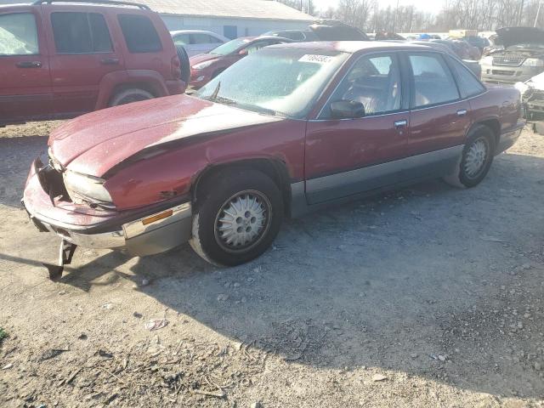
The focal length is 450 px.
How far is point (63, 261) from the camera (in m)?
3.338
